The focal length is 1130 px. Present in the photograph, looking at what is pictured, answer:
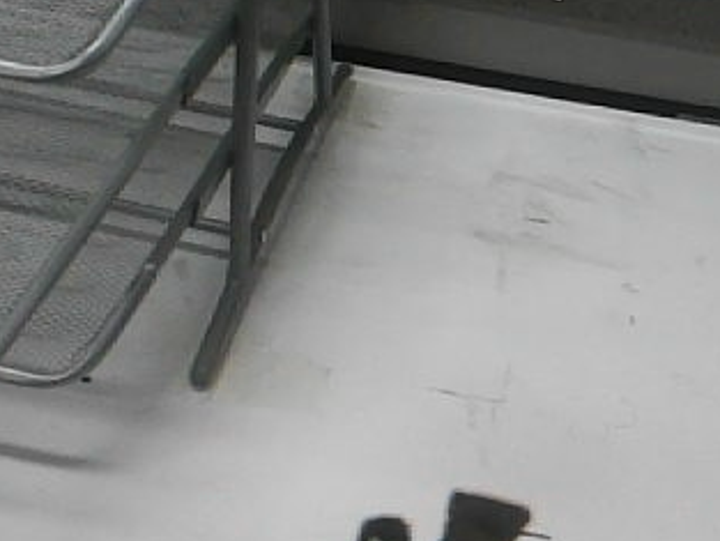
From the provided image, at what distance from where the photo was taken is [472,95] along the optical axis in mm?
700

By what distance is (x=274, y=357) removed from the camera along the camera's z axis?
20.03 inches

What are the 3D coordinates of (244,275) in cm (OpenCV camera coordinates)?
(-5.3, 0.2, 52.4)

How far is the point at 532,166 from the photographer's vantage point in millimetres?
644

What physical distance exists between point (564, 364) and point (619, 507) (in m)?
0.08

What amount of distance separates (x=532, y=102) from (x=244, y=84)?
0.27m

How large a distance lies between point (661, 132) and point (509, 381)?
0.25 metres

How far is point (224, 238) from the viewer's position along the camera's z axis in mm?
569

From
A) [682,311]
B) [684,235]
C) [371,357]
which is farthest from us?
[684,235]

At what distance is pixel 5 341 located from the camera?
1.091 ft

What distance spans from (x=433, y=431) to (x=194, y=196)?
142 mm

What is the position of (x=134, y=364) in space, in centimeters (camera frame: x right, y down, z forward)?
(-9.8, 4.1, 50.0)

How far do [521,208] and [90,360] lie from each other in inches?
10.69

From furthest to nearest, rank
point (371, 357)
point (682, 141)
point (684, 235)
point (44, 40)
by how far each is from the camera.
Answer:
point (682, 141), point (684, 235), point (371, 357), point (44, 40)

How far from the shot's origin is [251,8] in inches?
18.27

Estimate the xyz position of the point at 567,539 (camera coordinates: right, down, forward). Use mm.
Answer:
(81, 106, 440)

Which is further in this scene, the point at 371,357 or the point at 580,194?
the point at 580,194

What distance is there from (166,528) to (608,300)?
24.6cm

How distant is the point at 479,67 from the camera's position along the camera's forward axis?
706mm

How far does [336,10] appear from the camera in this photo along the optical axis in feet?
2.31

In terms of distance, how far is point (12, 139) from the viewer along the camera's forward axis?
0.61 meters

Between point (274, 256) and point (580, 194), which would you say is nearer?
point (274, 256)

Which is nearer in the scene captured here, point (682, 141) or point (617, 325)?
point (617, 325)
